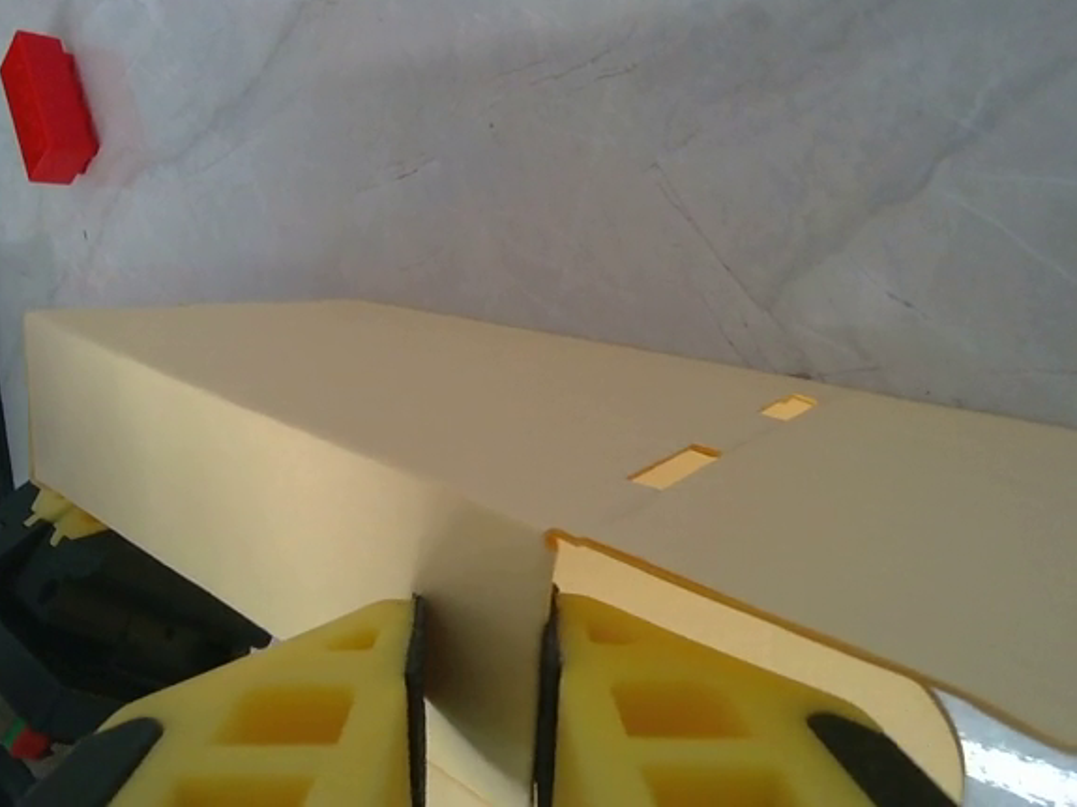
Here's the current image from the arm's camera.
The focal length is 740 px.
- Could you tell me how long the red block located at (45, 105) is in the real world (cm)? Just the number.
= 7.1
- Can I get the width of the red block located at (45, 105) (cm)? Just the number.
= 3.7
- Find the depth of the red block located at (45, 105). Measure in cm. Just the number.
= 33.7
